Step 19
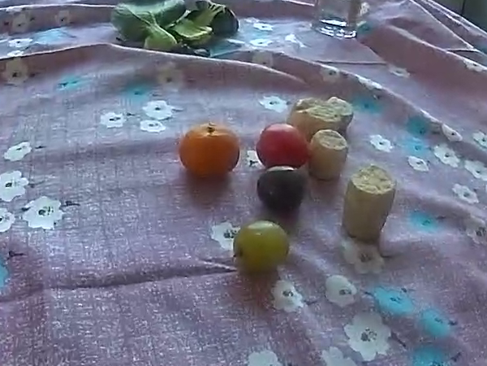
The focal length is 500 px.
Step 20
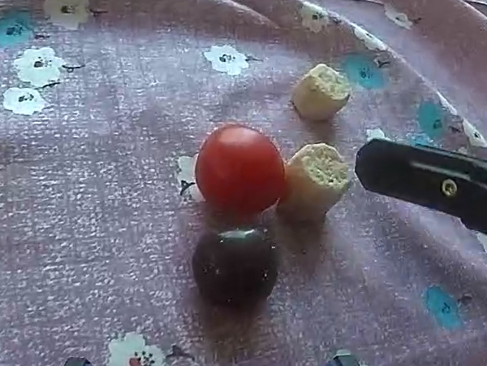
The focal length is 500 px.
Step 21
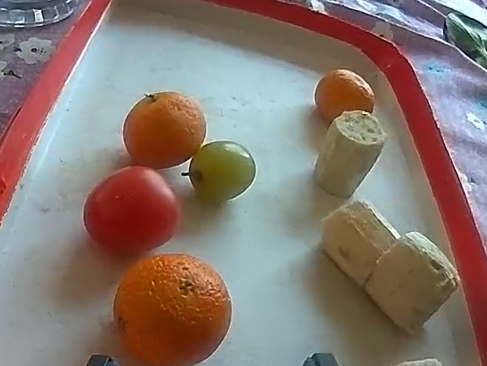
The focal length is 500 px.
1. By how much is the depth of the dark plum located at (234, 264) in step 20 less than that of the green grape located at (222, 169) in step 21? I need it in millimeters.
50
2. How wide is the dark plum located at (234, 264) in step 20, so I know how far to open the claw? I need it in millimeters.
27
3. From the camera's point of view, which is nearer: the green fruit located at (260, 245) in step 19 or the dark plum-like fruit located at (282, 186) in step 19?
green fruit
